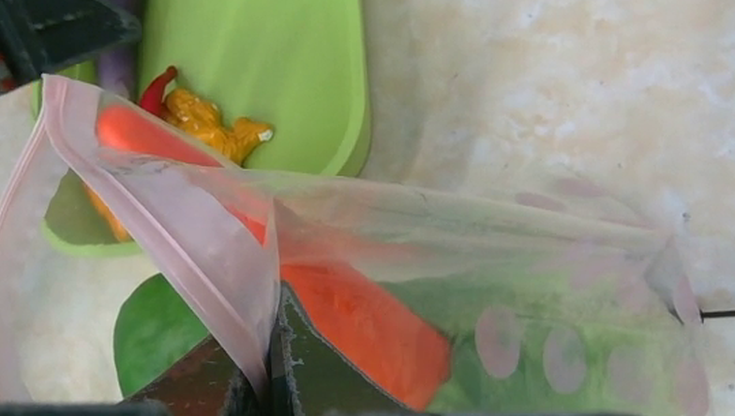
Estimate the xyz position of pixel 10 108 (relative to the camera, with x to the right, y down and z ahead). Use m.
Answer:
(-0.377, -0.106, 0.576)

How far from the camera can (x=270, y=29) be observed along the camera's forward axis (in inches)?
18.73

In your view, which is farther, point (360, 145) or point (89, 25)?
point (360, 145)

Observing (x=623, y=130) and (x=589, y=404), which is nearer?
(x=589, y=404)

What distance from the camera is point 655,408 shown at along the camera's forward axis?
0.334 metres

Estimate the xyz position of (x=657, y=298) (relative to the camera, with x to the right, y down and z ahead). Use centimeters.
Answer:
(15.8, 5.0, 34.9)

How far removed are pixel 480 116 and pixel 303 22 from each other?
0.537 ft

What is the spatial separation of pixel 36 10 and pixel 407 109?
0.803 ft

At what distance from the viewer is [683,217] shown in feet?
1.162

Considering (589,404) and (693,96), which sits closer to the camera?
(589,404)

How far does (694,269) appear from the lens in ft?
1.139

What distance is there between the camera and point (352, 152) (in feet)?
1.201

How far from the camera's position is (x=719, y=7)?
37.2 cm

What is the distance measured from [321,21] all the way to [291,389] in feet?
1.367

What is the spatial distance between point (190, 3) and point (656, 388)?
0.455 metres

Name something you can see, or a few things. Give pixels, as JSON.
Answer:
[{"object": "zip-top bag", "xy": [524, 288]}, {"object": "orange carrot", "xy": [360, 315]}]

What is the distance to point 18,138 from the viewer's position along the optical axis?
0.562m

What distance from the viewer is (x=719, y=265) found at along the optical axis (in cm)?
34.4
